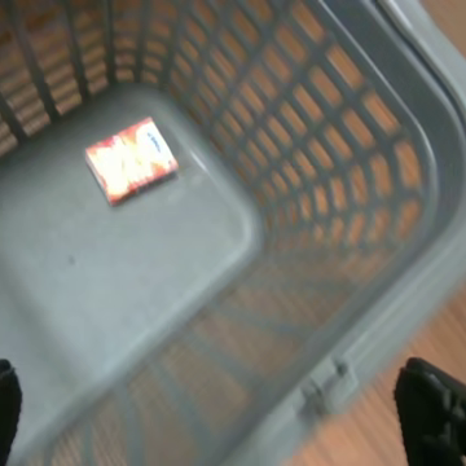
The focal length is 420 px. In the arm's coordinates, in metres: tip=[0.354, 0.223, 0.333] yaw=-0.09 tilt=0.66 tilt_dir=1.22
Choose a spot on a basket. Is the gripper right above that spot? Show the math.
Basket: at (193, 311)
Spot straight below the gripper: (142, 326)
Offset right in the picture ≈ 0.050 m
Offset up in the picture ≈ 0.015 m
Picture right, in the arm's axes = (cos(yaw), sin(yaw)) = (cos(-0.09), sin(-0.09)) = (0.996, -0.090)
Picture up, in the arm's axes = (-sin(yaw), cos(yaw)) = (0.090, 0.996)
Move = offset right × picture right + offset up × picture up = 0.050 × (0.996, -0.090) + 0.015 × (0.090, 0.996) = (0.051, 0.010) m
Goal = tip + move = (0.354, 0.223) + (0.051, 0.010) = (0.405, 0.233) m
Length of the move = √(0.051² + 0.010²) = 0.052 m
Lined up (within 0.02 m)? 0.052 ≥ 0.02, so no
